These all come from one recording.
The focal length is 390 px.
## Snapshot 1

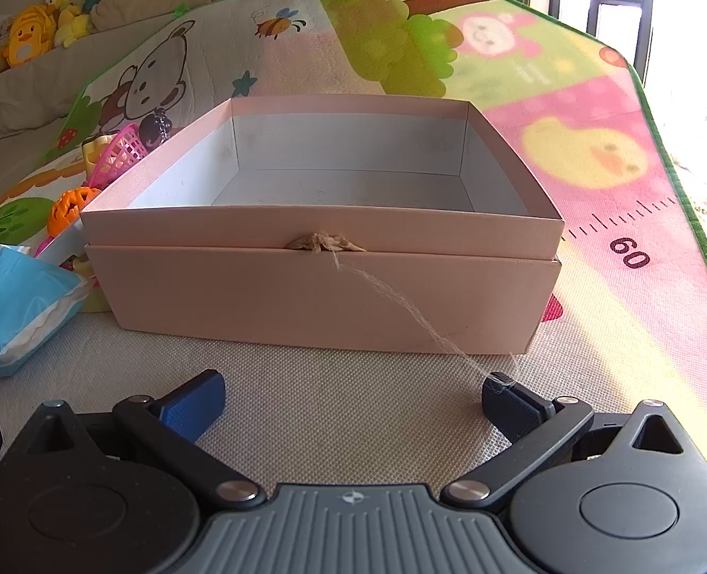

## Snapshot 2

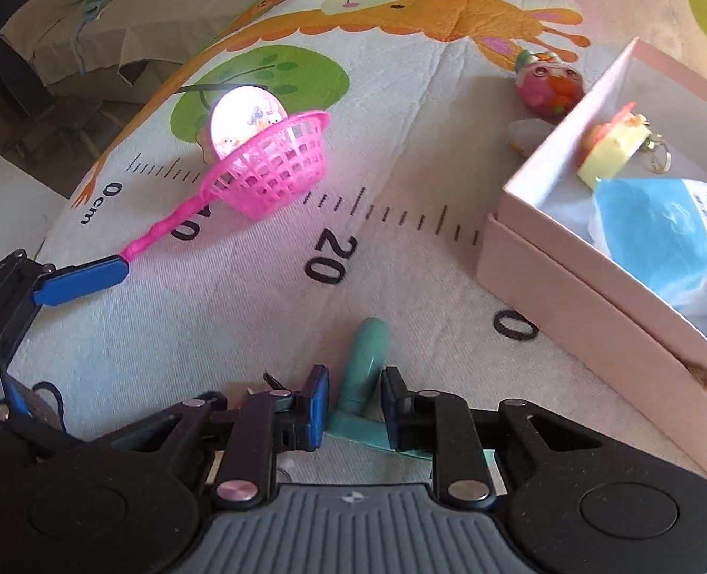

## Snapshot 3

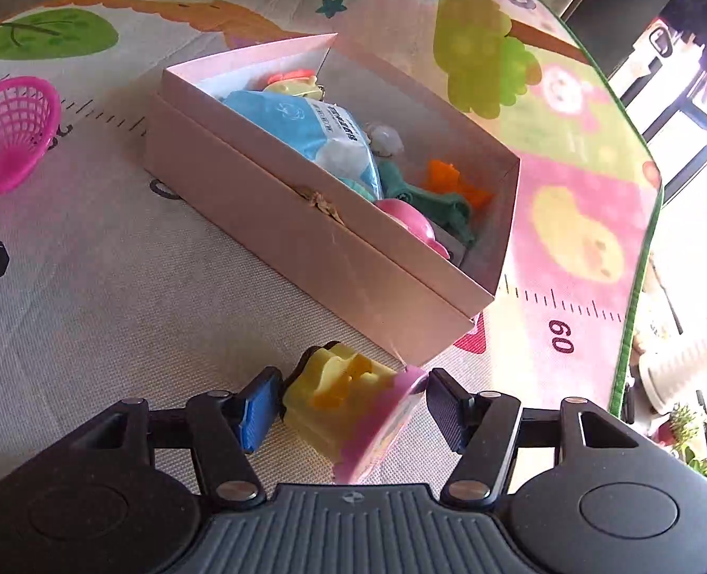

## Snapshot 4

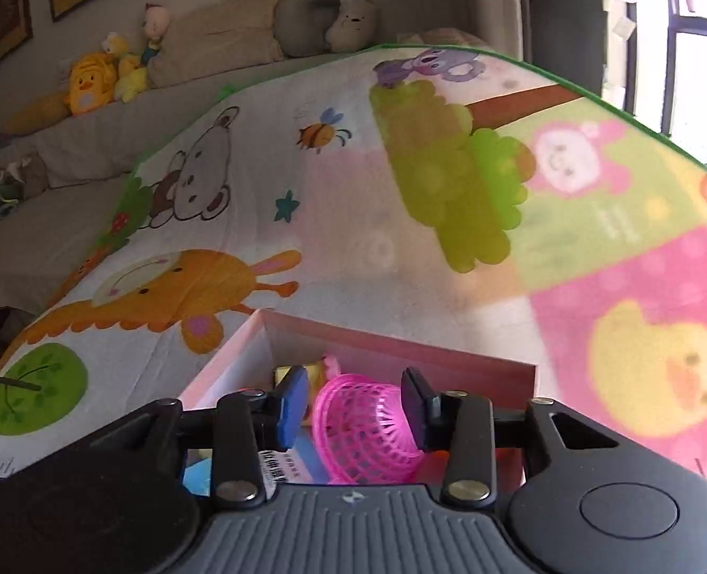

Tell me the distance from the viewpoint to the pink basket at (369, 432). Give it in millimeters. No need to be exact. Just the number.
177
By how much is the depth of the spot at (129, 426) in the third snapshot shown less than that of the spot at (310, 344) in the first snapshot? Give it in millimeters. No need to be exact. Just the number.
94
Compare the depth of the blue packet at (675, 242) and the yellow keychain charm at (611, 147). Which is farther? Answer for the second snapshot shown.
yellow keychain charm
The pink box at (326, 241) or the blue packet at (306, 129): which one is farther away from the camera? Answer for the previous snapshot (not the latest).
blue packet
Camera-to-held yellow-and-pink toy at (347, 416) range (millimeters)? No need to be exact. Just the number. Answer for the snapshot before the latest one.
119
